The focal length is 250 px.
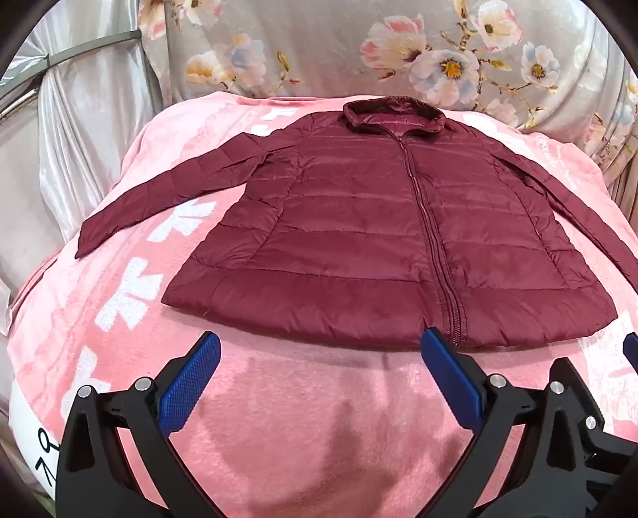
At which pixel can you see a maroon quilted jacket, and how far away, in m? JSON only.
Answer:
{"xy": [370, 238], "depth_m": 0.234}

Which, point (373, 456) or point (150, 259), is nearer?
point (373, 456)

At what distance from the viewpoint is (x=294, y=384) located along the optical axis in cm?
17.2

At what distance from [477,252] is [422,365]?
5.04 inches

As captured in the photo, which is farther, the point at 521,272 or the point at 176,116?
the point at 176,116

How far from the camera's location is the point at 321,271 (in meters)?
0.207

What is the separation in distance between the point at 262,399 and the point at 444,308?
0.506ft

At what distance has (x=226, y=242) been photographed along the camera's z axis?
25.2 centimetres

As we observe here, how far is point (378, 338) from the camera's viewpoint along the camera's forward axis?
16.0cm

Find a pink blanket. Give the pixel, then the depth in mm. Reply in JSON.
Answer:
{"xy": [302, 430], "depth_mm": 147}

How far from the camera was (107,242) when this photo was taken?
30.9 cm

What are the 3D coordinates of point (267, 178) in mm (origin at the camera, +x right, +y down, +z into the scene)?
(-77, -122, 353)

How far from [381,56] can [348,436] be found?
755 millimetres

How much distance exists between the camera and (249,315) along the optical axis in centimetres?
18.3

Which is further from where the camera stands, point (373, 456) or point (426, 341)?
point (373, 456)

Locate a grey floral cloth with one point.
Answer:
(398,52)

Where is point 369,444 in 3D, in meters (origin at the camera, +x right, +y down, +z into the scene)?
(0.037, 0.132, 0.135)

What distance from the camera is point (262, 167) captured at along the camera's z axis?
0.381m

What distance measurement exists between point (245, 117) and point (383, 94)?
404mm

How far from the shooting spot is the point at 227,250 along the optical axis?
0.794 feet
